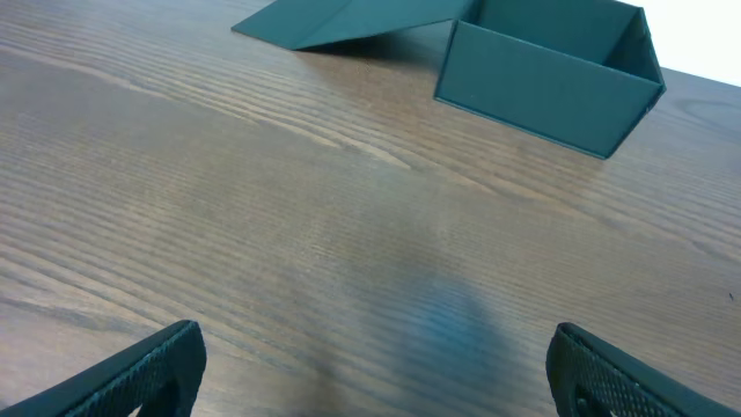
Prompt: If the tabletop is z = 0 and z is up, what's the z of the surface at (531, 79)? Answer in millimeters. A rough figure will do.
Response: 52 millimeters.

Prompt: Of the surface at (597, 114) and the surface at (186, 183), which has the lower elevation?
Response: The surface at (186, 183).

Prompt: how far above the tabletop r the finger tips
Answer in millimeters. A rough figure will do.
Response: 121 millimeters.

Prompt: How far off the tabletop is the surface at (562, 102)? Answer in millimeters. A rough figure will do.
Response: 42 millimeters.

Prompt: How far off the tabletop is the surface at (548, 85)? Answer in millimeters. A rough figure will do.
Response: 52 millimeters.

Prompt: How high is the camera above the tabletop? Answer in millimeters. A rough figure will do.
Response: 215 millimeters.

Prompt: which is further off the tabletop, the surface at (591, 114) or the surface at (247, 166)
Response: The surface at (591, 114).

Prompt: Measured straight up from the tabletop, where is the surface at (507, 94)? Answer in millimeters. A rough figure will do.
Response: 32 millimeters.

